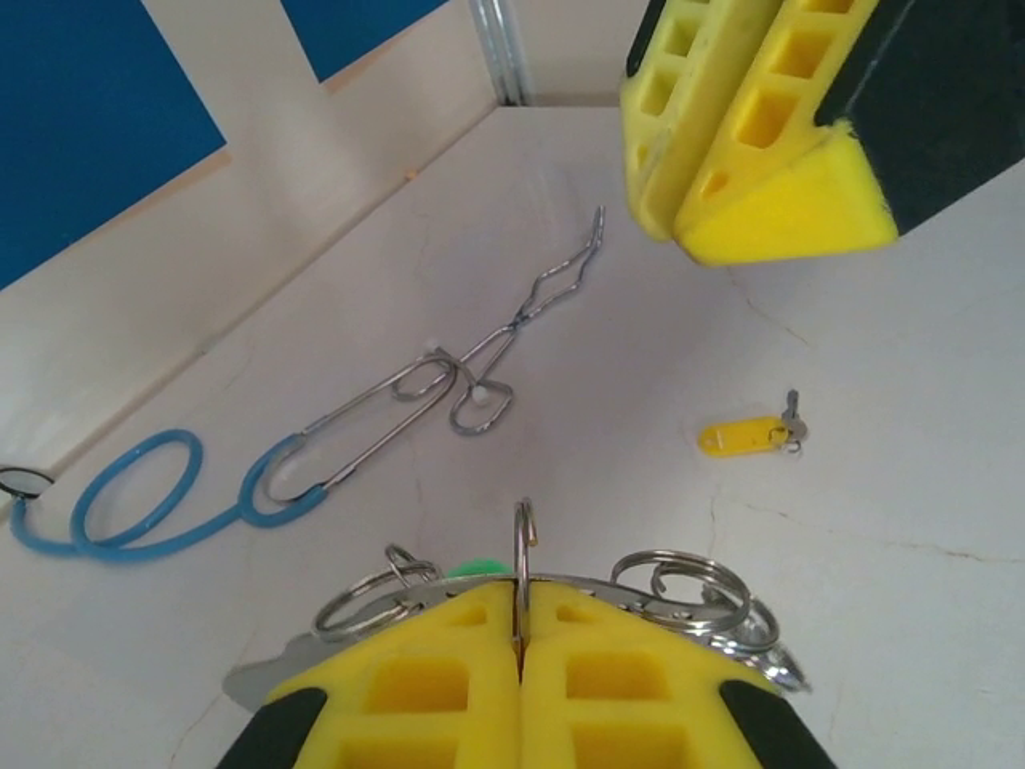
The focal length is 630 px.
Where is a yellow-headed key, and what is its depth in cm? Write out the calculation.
Pixel: (748, 433)
Endpoints: (712, 456), (798, 418)
Apparent size = sqrt((798 - 712)^2 + (456 - 418)^2) = 94 px
Real size ≈ 5.3 cm
Depth = focal length * real size / apparent size = 630 * 5.3 / 94 = 35.5 cm
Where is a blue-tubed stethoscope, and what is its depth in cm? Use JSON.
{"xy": [247, 491], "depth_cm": 42.7}
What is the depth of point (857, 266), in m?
0.427
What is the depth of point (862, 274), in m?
0.421
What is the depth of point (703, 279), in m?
0.462
